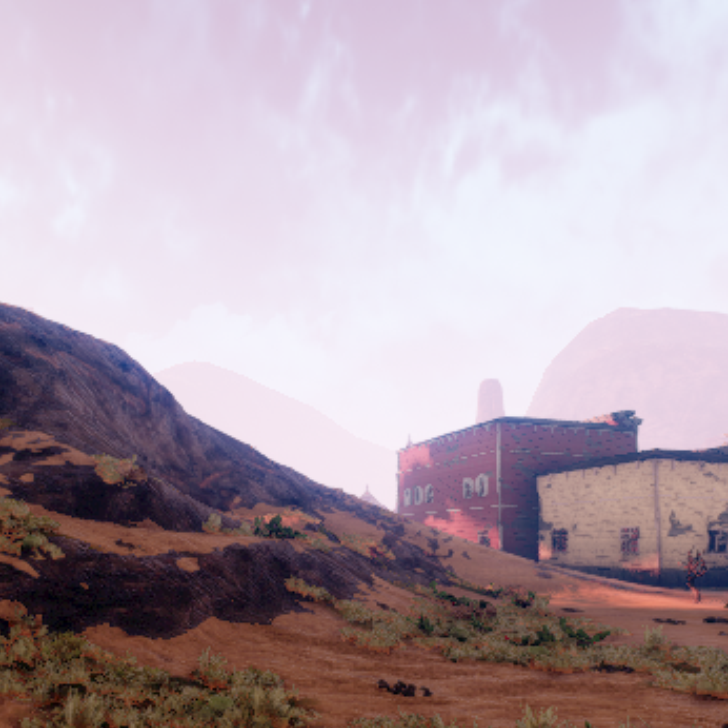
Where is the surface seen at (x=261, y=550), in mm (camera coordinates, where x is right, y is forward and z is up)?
(-2067, 13046, -3809)

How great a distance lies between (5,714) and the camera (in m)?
4.75

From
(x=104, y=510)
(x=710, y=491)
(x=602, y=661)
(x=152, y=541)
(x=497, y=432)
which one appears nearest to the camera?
(x=602, y=661)

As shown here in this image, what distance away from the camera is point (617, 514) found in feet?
136

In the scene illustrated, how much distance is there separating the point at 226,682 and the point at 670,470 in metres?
38.3

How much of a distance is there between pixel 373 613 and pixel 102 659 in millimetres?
7065

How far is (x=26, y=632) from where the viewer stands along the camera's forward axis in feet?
21.8

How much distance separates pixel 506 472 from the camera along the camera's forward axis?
4935 centimetres

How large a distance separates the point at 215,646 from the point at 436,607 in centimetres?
866

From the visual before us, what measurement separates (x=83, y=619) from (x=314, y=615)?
4.91m

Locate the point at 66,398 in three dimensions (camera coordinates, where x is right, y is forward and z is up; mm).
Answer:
(-8659, 18606, -1049)

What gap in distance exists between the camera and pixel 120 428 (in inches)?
834

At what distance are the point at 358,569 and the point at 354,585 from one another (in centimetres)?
299

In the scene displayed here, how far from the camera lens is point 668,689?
26.7 feet

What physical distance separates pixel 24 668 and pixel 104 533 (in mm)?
4950

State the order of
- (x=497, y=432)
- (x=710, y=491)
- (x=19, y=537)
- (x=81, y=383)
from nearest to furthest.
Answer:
(x=19, y=537)
(x=81, y=383)
(x=710, y=491)
(x=497, y=432)

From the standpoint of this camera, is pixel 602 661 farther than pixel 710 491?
No

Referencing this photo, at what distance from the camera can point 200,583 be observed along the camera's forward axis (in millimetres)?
10038

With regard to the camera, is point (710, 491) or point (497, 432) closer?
point (710, 491)

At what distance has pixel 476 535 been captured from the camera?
50489 mm

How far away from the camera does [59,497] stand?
11859mm

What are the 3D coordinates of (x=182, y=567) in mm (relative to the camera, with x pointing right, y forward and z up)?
(-2915, 10138, -3281)
